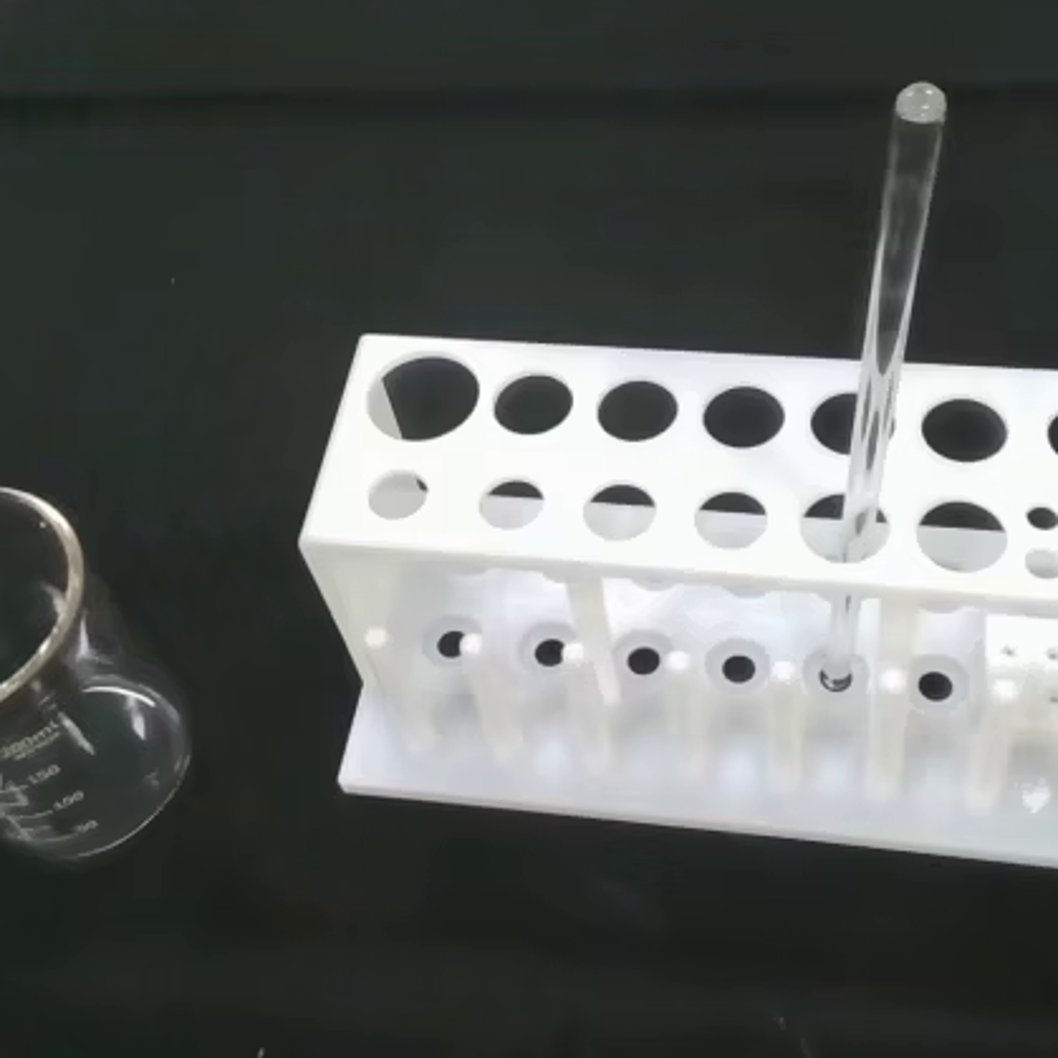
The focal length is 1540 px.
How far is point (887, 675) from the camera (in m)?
0.39
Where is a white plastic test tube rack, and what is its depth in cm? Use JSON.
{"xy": [566, 546], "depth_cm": 38.7}
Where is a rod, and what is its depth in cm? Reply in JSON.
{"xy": [920, 104], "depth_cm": 24.2}
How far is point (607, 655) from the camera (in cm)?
42.6
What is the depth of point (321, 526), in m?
0.40
